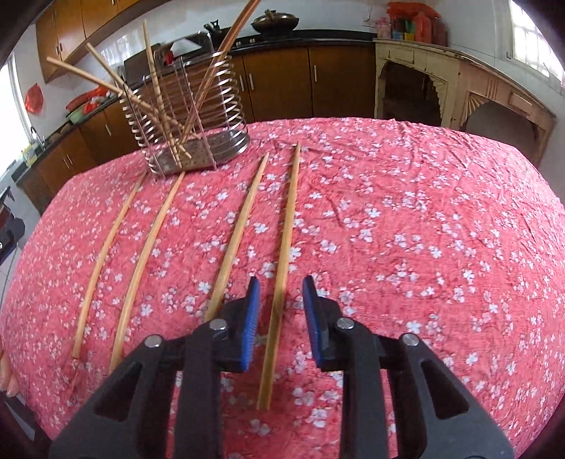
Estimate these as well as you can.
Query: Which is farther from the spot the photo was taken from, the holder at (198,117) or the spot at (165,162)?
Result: The spot at (165,162), I'd say.
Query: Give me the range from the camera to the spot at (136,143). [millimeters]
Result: That's 1255 mm.
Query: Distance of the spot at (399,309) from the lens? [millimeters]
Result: About 113 mm from the camera.
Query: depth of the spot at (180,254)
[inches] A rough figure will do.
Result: Close to 6 in.
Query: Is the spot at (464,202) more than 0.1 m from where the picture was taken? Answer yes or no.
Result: Yes.
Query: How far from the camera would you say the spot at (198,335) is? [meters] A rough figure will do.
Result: Close to 0.07 m.
